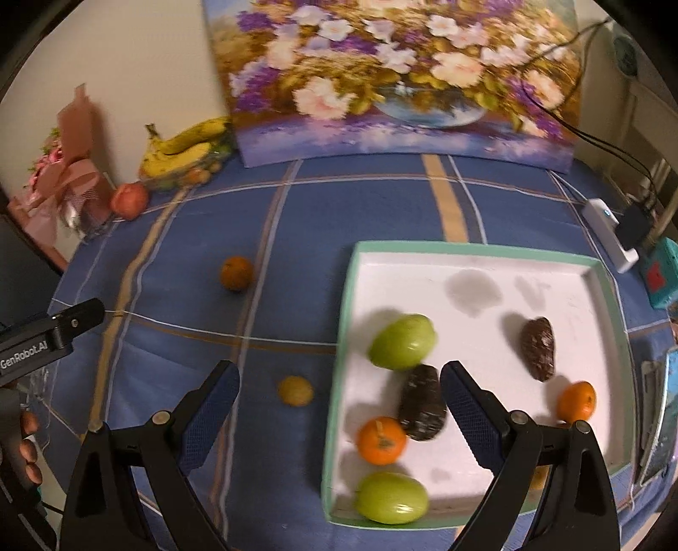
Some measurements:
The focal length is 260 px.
Input: What is the distance between the green fruit at pixel column 401, row 345 and the small orange at pixel column 382, row 438, measured point to point? Round it. Say it as you would aloud.
Output: seven centimetres
Input: How wide does the hand have to open to take the green fruit at pixel column 401, row 345? Round it. Say it as you would aloud.
Output: five centimetres
Input: The small orange at pixel column 382, row 438 and the tray at pixel column 479, row 293: which of them is farther from the lens?
Output: the tray
Input: From where this photo was taken, how far away is the green fruit at pixel column 401, row 345? Round it. Say it as you would aloud.
Output: seventeen centimetres
